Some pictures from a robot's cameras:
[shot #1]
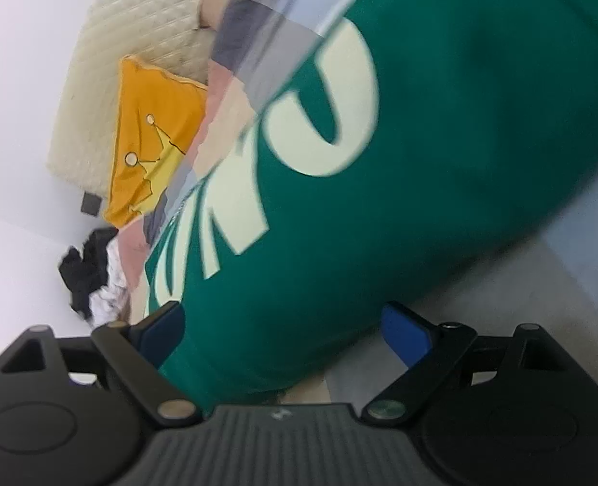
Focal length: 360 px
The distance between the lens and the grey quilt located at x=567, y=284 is 12.1 centimetres.
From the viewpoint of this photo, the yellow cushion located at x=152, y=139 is 98.6 centimetres away.
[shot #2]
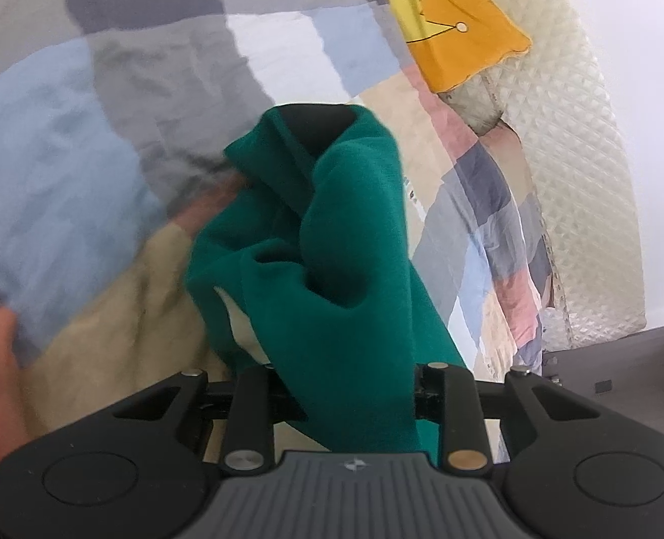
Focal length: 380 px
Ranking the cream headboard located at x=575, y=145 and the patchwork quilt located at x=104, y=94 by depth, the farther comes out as the cream headboard.
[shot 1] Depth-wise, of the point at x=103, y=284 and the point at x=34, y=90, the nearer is the point at x=34, y=90.
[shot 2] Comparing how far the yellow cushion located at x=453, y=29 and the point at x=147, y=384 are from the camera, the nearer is the point at x=147, y=384.
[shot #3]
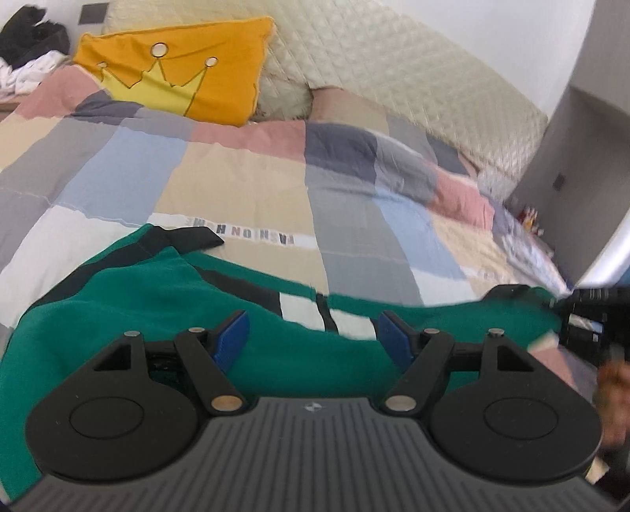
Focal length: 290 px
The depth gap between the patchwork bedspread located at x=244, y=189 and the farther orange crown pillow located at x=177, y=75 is 13.5 centimetres.
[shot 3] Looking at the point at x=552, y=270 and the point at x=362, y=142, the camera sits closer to the point at x=362, y=142.
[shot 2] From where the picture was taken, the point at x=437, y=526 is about 4.5 centimetres away.
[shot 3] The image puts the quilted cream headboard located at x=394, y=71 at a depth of 85.3 centimetres.
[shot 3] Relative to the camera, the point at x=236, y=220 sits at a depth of 42.1 centimetres.
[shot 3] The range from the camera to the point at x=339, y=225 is 50.9 centimetres.
